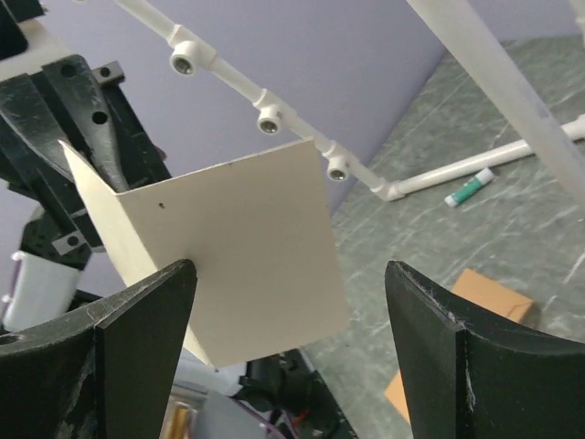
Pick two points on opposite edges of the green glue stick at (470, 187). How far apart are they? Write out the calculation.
Real size: about 8.1 cm
Edges: (448, 204), (491, 171)
Apparent size = sqrt((491 - 448)^2 + (204 - 171)^2) = 54 px
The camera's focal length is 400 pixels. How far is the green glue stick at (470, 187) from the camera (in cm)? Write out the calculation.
Depth = focal length * real size / apparent size = 400 * 8.1 / 54 = 60.0 cm
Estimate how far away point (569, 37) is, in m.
0.64
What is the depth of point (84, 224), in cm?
22.2
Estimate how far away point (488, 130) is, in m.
0.68
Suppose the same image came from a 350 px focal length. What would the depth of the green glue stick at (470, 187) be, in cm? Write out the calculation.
Depth = focal length * real size / apparent size = 350 * 8.1 / 54 = 52.5 cm
